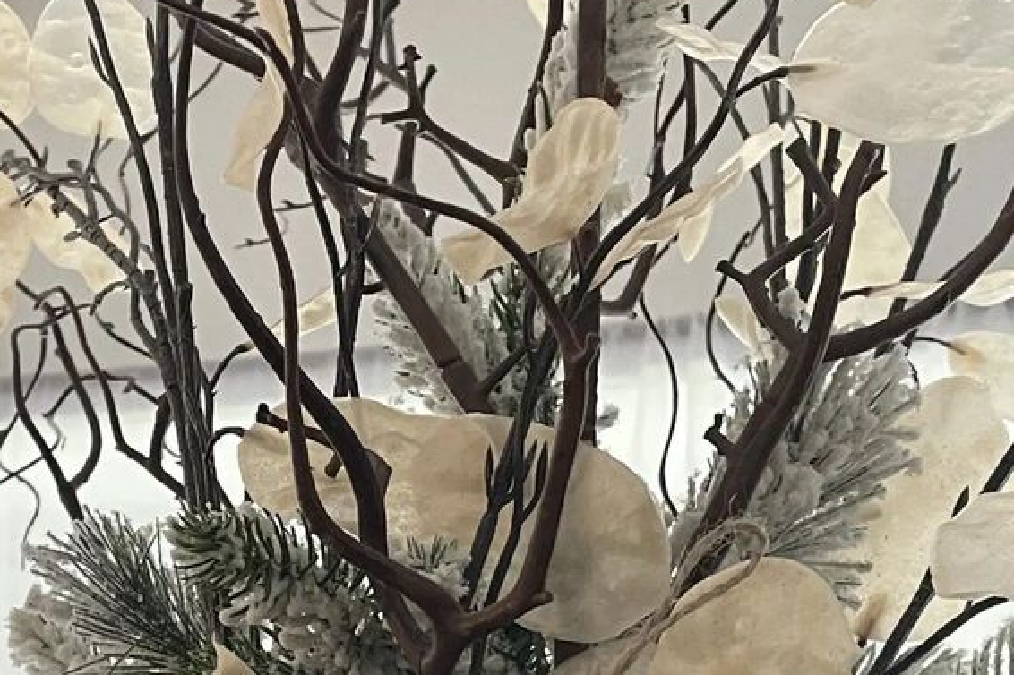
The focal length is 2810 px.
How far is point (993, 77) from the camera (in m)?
0.642
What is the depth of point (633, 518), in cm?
70.3
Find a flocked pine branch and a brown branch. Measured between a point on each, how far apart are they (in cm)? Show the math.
Flocked pine branch: at (824, 462), depth ~ 71.4 cm
Brown branch: at (792, 367), depth ~ 69.8 cm
Gap in the image plane ~ 2.5 cm
Depth gap = 71.4 - 69.8 = 1.6 cm
Straight-line distance = sqrt(gap in the image plane**2 + depth gap**2) = sqrt(2.5**2 + 1.6**2) = 3.0 cm
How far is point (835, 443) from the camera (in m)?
0.714
